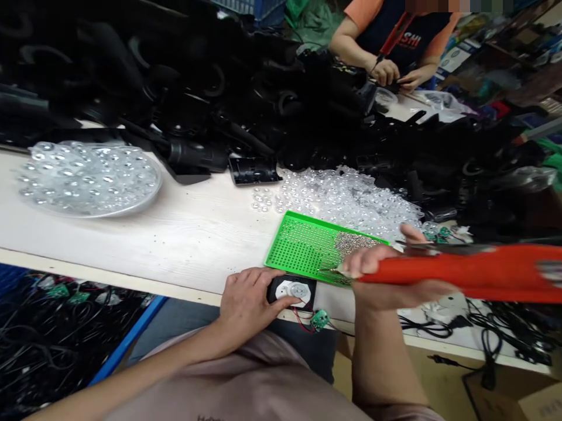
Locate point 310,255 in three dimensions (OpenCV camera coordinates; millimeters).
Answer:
(58, 119, 373)

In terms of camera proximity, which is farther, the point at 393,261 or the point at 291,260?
the point at 291,260

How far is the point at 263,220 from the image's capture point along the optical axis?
1.297ft

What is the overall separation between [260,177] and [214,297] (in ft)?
1.091

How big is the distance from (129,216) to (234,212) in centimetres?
18.5

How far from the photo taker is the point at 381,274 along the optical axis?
0.635ft

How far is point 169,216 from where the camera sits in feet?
1.138

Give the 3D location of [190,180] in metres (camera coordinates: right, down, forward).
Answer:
(-0.181, -0.079, 0.370)

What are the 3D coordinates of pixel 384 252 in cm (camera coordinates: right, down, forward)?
(11.3, 6.1, 20.4)

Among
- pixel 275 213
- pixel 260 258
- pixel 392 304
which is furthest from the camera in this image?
pixel 275 213

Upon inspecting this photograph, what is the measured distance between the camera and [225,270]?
1.079 feet

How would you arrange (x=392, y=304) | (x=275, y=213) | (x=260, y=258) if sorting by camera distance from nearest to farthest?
(x=392, y=304)
(x=260, y=258)
(x=275, y=213)

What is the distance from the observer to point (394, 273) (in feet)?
0.604

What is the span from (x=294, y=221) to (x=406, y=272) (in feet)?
0.795

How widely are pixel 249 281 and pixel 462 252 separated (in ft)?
0.856

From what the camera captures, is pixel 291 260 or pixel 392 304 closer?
pixel 392 304

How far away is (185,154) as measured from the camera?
1.114 feet

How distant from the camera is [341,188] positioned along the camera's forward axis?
41.5 cm

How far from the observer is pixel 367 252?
8.44 inches

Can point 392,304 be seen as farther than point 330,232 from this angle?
No

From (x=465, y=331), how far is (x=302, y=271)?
1.351 ft

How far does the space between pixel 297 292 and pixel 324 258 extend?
11.5cm

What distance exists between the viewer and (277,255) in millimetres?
356
